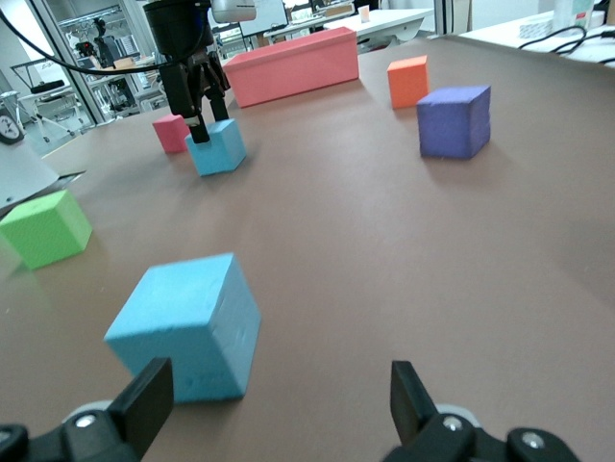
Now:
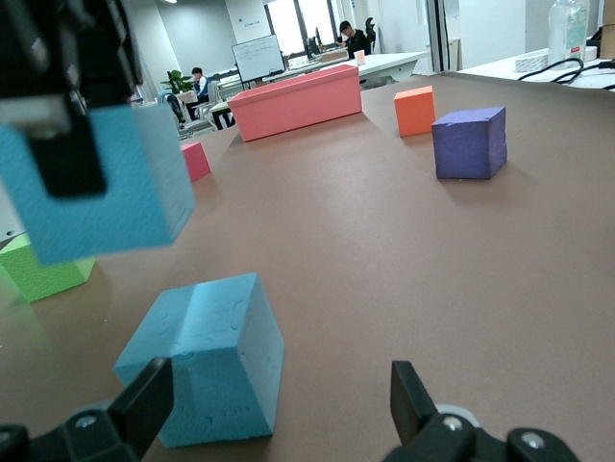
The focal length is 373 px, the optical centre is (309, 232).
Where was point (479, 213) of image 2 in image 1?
[454, 194]
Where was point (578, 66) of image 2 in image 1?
[581, 35]
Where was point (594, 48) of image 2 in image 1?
[601, 13]
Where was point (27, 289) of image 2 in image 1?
[29, 256]
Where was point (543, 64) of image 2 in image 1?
[547, 31]
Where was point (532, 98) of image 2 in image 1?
[528, 71]
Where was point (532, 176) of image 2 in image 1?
[511, 157]
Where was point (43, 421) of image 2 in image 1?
[48, 378]
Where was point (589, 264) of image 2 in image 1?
[543, 249]
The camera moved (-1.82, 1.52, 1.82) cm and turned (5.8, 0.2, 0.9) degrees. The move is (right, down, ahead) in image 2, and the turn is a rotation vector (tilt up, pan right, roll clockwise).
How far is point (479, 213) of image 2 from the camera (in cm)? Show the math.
Match in image 1: (454, 194)
Lens distortion: small
Corrected for the turn = (454, 194) rotated by (-5.8, -0.2, -0.9) degrees = (451, 230)
Shift in x = 451 - 479 = -28 px
Pixels from centre = 451 - 309 = 142 px
Depth = (focal length * move right - pixels from centre * move ahead) / shift = (373 * (-1.82) - 142 * 1.82) / (-28) = (-678.86 - 258.44) / (-28) = -937.3 / (-28) = 33.5 cm
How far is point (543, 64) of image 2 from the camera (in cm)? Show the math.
Match in image 1: (547, 31)
Lens distortion: small
Corrected for the turn = (547, 31) rotated by (-5.8, -0.2, -0.9) degrees = (531, 74)
Shift in x = 531 - 543 = -12 px
Pixels from centre = 531 - 309 = 222 px
Depth = (focal length * move right - pixels from centre * move ahead) / shift = (373 * (-1.82) - 222 * 1.82) / (-12) = (-678.86 - 404.04) / (-12) = -1082.9 / (-12) = 90.2 cm
